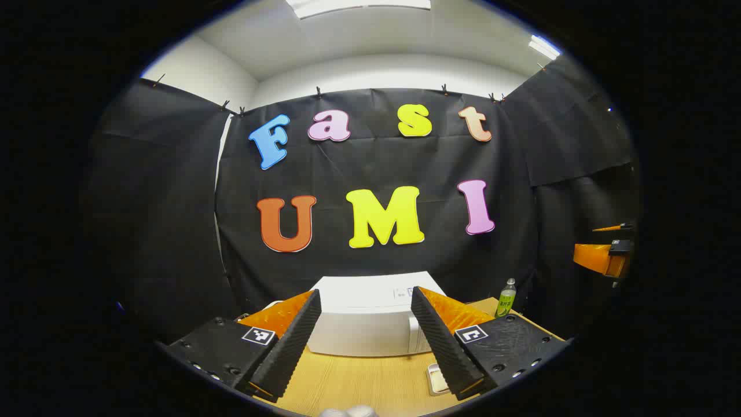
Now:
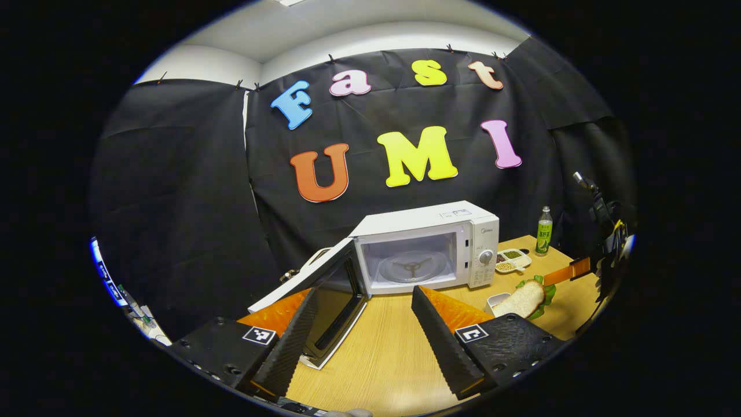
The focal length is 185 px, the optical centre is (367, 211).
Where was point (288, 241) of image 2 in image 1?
[248, 282]
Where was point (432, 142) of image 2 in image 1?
[402, 205]
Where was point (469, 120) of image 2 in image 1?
[447, 179]
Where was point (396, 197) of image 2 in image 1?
[359, 258]
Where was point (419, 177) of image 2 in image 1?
[383, 241]
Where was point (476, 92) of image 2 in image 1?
[460, 145]
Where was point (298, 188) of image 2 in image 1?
[261, 234]
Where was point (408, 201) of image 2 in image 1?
[370, 264]
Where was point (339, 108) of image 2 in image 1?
[313, 154]
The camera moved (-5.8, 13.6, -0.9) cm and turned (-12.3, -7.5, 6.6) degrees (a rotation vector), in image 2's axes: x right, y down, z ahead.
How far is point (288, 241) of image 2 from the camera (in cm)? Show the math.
Match in image 1: (248, 282)
Lens distortion: too large to triangulate
Depth ≈ 94.8 cm
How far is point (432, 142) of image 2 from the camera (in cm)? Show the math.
Match in image 1: (402, 205)
Lens distortion: too large to triangulate
Depth ≈ 82.7 cm
